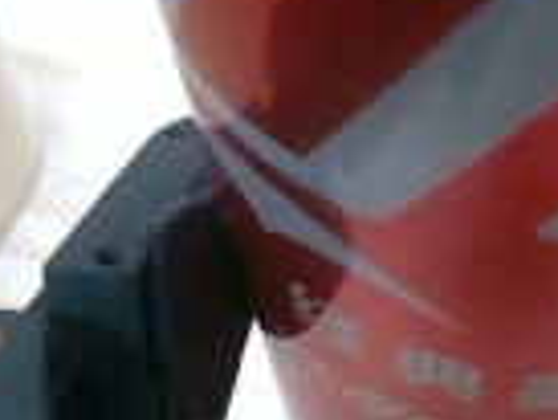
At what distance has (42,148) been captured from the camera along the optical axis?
19.9 centimetres

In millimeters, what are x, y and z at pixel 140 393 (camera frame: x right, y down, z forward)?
(-11, 14, 75)

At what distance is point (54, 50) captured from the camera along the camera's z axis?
0.218m

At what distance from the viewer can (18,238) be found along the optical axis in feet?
0.619

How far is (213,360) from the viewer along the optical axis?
0.285ft

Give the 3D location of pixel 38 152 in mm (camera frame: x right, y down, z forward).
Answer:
(-49, -13, 196)

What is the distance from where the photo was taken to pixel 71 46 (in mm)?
218

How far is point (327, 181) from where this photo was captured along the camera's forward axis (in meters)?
0.057

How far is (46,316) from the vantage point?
74mm

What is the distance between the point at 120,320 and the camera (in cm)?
7.3

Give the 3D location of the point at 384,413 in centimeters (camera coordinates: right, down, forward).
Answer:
(0.9, 1.7, 7.7)

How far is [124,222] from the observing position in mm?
79
